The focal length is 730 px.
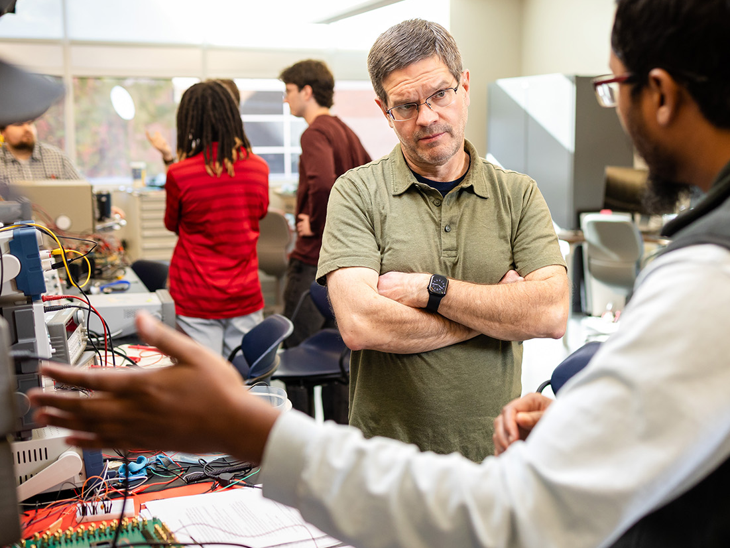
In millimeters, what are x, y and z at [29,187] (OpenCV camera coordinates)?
(-1664, -429, 3695)

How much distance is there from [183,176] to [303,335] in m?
1.18

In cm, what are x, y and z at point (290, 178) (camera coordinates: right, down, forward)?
(-91, -115, 893)

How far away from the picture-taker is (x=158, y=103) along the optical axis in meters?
8.38

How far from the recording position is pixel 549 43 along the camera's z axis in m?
7.91

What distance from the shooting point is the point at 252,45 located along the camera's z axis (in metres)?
8.59

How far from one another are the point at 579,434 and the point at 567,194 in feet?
20.6

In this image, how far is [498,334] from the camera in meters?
1.63

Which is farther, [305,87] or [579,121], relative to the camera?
[579,121]

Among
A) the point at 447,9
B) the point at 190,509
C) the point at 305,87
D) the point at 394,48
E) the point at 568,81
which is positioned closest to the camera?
the point at 190,509

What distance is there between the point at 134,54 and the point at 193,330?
5728 millimetres

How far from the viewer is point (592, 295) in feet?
21.0

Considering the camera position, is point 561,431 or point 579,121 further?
point 579,121

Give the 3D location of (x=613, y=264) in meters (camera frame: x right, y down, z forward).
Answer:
(1.80, -0.07, 5.25)

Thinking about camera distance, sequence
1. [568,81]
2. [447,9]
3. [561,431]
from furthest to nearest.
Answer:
[447,9] > [568,81] > [561,431]

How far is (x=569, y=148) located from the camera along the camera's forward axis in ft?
21.7

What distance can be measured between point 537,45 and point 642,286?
315 inches

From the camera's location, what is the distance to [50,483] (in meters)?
1.46

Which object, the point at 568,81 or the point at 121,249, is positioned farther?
the point at 568,81

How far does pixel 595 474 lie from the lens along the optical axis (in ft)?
2.19

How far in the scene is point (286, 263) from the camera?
6156 millimetres

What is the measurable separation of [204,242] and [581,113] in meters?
4.31

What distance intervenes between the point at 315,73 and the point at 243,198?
95 cm
